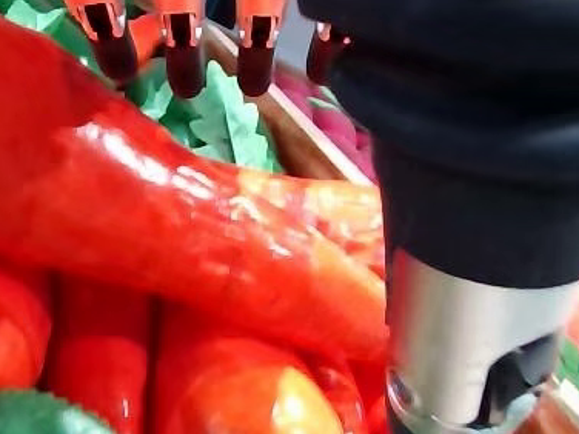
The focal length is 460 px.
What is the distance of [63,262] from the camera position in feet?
0.36

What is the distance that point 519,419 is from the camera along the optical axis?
0.09 metres

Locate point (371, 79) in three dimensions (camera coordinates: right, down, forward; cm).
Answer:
(1.1, -1.8, 6.3)

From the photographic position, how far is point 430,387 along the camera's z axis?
0.09 meters

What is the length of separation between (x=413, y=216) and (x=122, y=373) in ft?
0.30

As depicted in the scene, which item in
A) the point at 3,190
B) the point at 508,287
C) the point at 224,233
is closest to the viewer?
the point at 508,287

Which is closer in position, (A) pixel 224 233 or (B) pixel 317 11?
(B) pixel 317 11

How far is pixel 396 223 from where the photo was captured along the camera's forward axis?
76mm

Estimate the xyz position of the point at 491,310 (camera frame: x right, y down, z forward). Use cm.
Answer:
(3.0, 1.4, 7.5)

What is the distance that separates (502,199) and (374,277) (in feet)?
0.30

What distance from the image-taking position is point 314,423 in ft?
0.39

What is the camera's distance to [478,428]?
8.9 centimetres

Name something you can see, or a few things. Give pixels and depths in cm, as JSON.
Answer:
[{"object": "long red pepper", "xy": [83, 174], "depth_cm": 10.3}]

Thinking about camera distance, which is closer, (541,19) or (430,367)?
(541,19)

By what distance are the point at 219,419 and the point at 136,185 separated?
6.1 centimetres

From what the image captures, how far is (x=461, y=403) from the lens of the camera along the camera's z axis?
3.40 inches

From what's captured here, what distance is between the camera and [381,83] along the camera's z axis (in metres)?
0.06

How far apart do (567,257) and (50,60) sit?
106 millimetres
